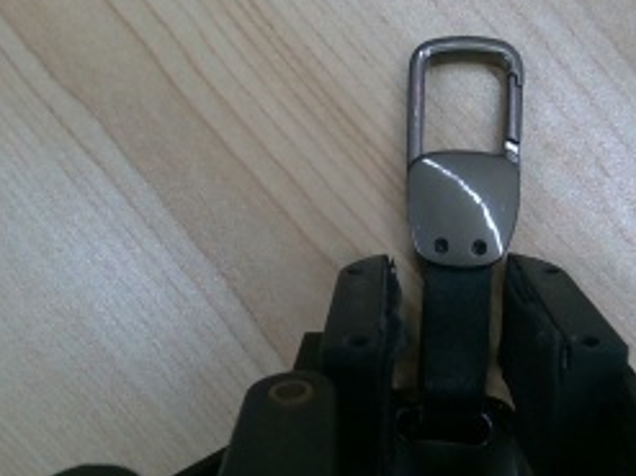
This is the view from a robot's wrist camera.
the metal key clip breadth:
2.0 centimeters
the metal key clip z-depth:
8.5 centimeters
